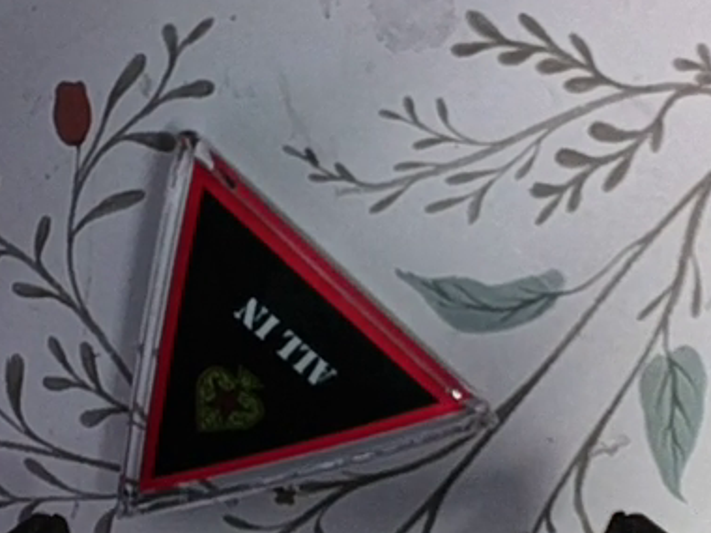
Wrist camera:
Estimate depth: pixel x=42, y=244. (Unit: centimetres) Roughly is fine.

Around 10 centimetres.

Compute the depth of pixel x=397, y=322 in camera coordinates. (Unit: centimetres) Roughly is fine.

Around 11 centimetres.

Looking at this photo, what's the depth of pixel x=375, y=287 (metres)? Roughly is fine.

Around 0.11 metres.

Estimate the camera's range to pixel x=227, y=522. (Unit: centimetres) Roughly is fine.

Around 11 centimetres.

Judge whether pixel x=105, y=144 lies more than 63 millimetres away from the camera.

Yes.

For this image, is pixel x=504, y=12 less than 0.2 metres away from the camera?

Yes.

